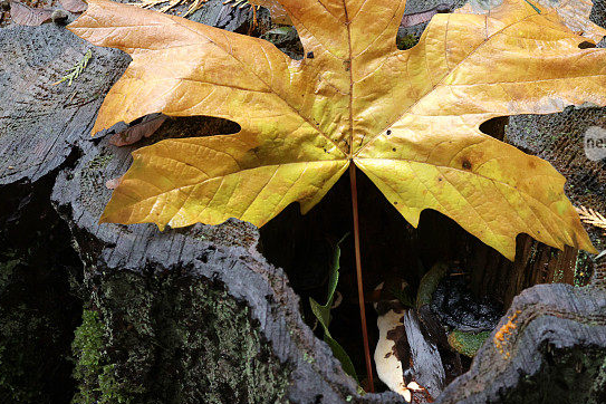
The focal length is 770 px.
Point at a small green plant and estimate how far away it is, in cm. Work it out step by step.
Position in the image: (328, 317)
Edge pixels: (336, 243), (345, 372)
Size in pixels = sqrt((345 - 336)^2 + (372 - 243)^2) = 129 px
True size: about 5.3 cm
Depth = focal length * true size / size in pixels = 770 * 5.3 / 129 = 31.6 cm
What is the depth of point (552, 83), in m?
0.321
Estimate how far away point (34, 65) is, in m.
0.417
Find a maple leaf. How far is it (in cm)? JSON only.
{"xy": [346, 95], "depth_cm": 32.3}
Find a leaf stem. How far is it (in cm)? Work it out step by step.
Position in the image: (359, 276)
Edge pixels: (350, 164), (371, 392)
Size in pixels = sqrt((371 - 350)^2 + (392 - 164)^2) = 229 px
True size: about 9.8 cm
Depth = focal length * true size / size in pixels = 770 * 9.8 / 229 = 33.0 cm
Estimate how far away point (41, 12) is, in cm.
44.9
